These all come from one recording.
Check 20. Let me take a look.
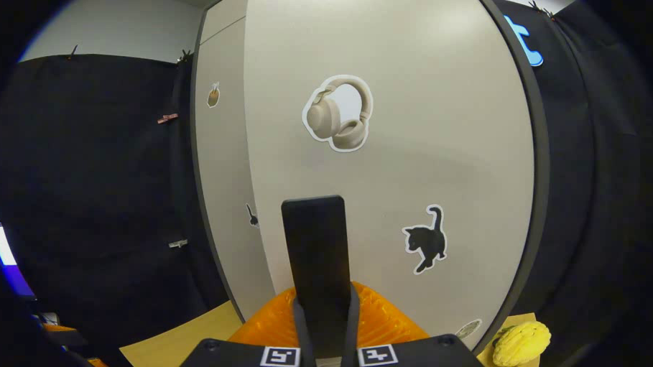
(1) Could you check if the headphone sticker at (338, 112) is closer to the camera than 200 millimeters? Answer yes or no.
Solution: yes
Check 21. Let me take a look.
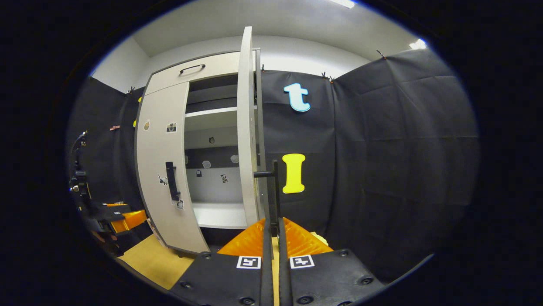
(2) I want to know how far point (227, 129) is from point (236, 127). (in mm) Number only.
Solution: 47
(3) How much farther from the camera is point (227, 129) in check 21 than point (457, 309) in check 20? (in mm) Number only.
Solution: 523
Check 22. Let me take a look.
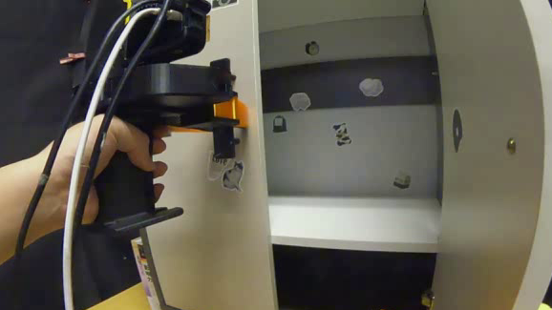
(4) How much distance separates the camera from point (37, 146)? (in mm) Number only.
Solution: 826
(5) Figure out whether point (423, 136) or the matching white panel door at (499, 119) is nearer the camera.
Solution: matching white panel door at (499, 119)
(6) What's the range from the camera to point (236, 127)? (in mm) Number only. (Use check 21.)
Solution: 682
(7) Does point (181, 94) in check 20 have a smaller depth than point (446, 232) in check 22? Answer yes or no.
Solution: no
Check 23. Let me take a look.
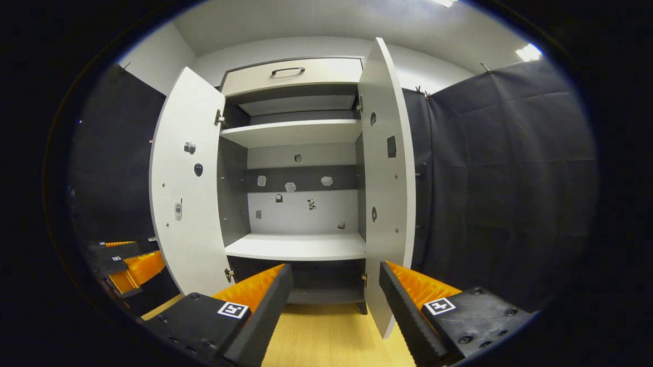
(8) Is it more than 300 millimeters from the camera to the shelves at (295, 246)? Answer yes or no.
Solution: yes
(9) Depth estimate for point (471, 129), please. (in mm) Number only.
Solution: 736
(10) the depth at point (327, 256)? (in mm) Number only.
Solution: 497
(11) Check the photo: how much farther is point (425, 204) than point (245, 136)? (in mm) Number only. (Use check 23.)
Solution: 411
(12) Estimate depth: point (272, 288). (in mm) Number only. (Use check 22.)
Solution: 402
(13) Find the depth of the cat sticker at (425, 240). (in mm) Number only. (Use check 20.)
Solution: 143
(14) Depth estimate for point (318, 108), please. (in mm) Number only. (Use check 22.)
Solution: 635
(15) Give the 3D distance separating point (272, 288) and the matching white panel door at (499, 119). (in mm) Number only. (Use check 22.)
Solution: 384
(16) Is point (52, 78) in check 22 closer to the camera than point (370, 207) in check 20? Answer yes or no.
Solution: no
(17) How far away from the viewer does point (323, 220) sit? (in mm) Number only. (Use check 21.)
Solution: 932
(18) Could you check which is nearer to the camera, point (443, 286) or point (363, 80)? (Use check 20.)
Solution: point (363, 80)
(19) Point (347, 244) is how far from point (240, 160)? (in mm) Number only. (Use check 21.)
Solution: 1173
